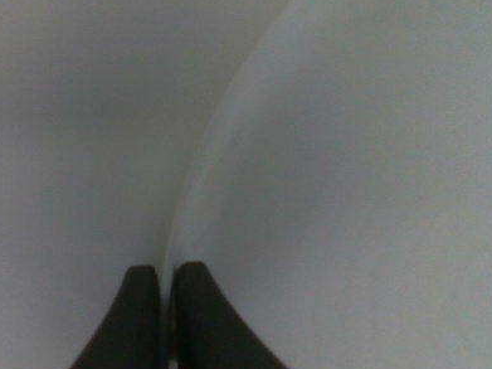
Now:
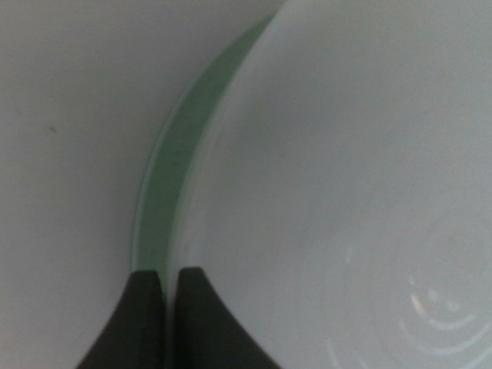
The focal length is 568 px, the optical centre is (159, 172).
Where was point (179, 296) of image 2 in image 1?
on the gripper
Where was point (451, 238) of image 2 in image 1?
out of view
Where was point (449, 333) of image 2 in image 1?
out of view
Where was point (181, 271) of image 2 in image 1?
on the gripper
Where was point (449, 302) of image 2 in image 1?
out of view
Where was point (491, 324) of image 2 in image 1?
out of view
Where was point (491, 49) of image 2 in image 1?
out of view
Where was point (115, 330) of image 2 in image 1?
on the gripper
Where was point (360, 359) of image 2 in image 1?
out of view
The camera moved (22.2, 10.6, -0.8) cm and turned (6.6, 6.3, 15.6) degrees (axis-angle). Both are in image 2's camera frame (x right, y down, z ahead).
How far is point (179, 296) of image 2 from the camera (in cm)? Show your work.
Match in image 1: it moves with the camera, so can't triangulate
Depth ≈ 10.4 cm
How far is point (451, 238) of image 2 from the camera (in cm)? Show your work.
Match in image 1: out of view, so can't triangulate
Depth ≈ 13.6 cm
